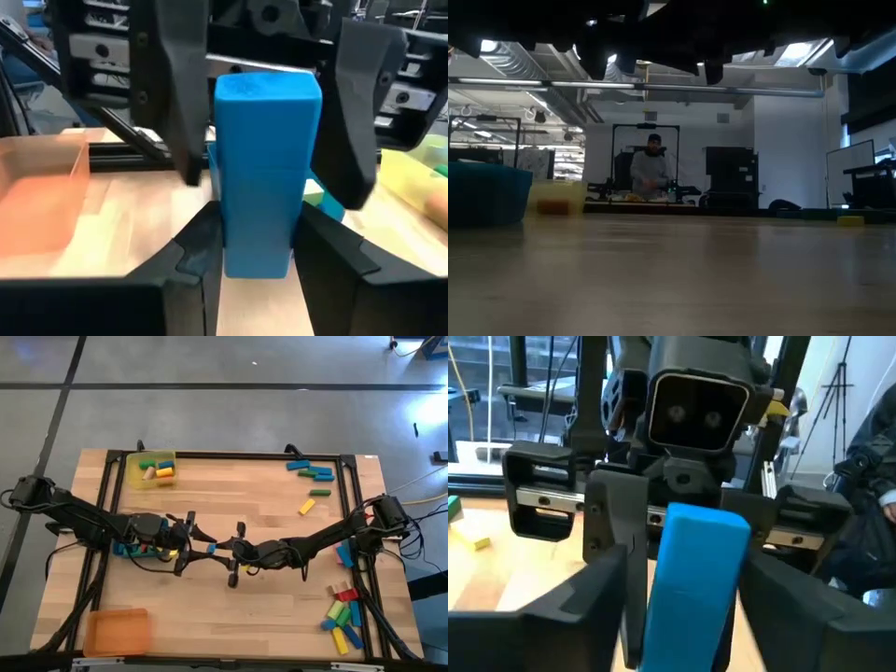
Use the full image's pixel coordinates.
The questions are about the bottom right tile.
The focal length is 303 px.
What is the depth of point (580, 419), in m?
0.52
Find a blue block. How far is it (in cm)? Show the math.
Position in the image: (695, 580)
Edges: (653, 585), (734, 600)
Size in the image = √((734 - 653)² + (600 - 585)²) = 82 px
Actual size ≈ 2.5 cm
Distance = focal length · actual size / size in the image = 303 · 2.5 / 82 = 9.2 cm
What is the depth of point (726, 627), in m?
0.10
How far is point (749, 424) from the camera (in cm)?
15.3
